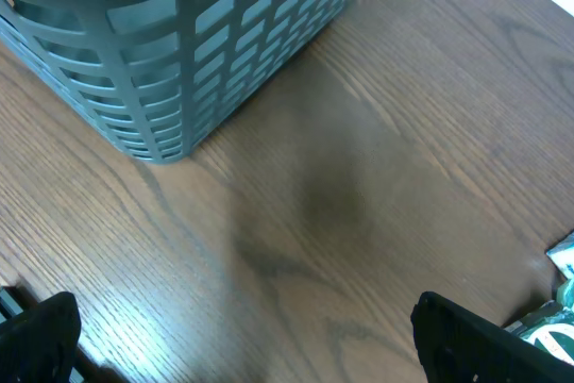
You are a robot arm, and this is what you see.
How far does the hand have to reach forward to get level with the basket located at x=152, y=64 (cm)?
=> To be level with the basket, the gripper must still advance 10 centimeters.
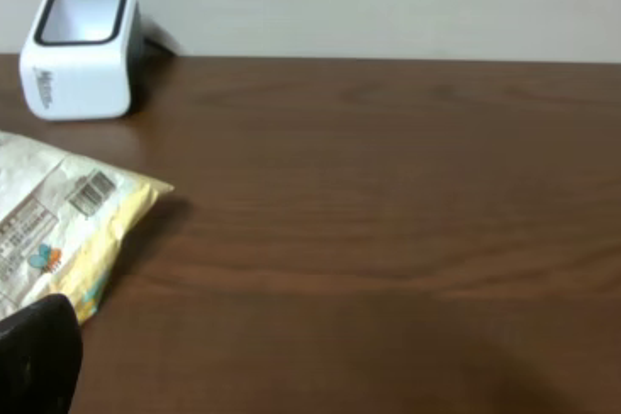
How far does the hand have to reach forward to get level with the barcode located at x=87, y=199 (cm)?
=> To be level with the barcode located at x=87, y=199, the gripper must still advance 18 centimeters.
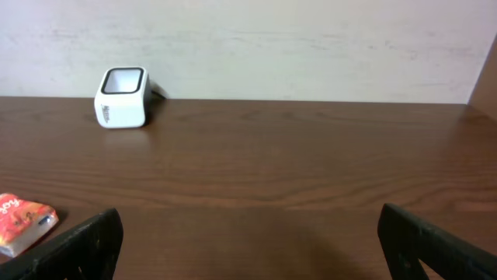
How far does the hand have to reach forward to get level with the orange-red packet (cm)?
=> To be level with the orange-red packet, the gripper must still advance 13 centimeters.
